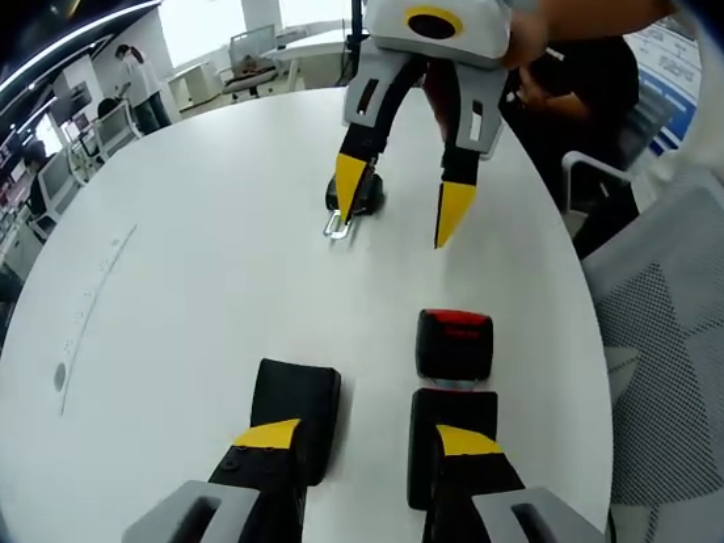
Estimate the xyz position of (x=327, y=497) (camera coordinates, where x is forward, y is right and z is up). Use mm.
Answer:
(131, -22, -142)

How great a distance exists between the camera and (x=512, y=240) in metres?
0.246

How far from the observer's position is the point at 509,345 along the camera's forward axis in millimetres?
186

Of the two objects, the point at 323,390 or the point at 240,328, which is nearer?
the point at 323,390

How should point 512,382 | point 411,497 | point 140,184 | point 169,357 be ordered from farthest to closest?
1. point 140,184
2. point 169,357
3. point 512,382
4. point 411,497

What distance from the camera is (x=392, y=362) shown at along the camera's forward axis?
18.6cm

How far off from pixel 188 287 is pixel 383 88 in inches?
9.49

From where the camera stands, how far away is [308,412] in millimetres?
142

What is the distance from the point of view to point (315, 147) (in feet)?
1.197

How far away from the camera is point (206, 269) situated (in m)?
0.246

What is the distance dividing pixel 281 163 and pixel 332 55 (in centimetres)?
243.6

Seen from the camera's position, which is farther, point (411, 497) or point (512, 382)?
point (512, 382)

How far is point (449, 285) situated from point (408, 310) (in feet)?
0.137

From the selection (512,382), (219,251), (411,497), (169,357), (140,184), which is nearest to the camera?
(411,497)

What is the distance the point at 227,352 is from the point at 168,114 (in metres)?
3.637

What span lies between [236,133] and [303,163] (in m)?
0.227

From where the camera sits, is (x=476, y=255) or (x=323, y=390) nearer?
(x=323, y=390)

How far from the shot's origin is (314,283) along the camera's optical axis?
0.227 m

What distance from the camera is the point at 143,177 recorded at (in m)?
0.406

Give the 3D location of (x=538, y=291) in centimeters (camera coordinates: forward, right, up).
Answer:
(21.1, 15.7, -1.5)

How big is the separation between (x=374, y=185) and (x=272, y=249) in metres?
0.117

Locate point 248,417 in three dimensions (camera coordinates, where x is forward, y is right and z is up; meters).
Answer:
(0.165, -0.081, -0.102)

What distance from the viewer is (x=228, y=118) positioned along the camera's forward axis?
0.509 meters
